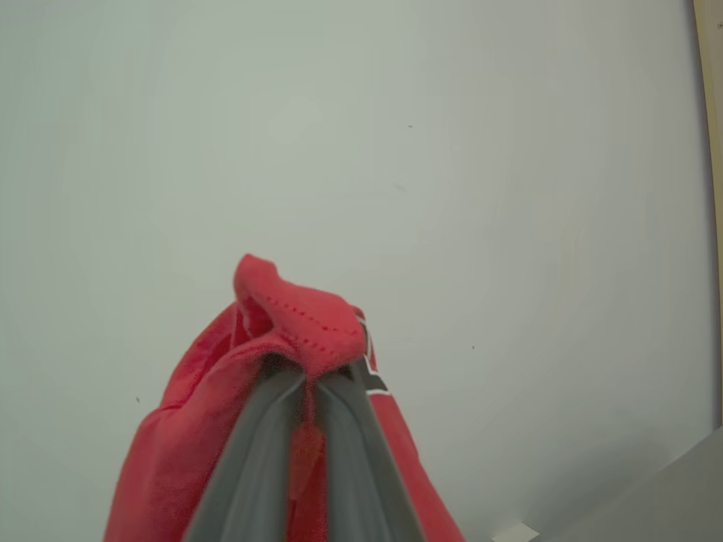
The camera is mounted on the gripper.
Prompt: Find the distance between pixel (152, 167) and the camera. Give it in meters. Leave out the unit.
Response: 0.433

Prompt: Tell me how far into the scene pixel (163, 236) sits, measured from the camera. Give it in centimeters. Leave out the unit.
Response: 43.7

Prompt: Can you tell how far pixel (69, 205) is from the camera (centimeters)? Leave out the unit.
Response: 39.9

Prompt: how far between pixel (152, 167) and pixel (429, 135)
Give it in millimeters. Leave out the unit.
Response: 385

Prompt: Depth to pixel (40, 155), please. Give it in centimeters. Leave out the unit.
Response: 38.9

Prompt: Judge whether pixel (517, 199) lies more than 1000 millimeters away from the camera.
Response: nope

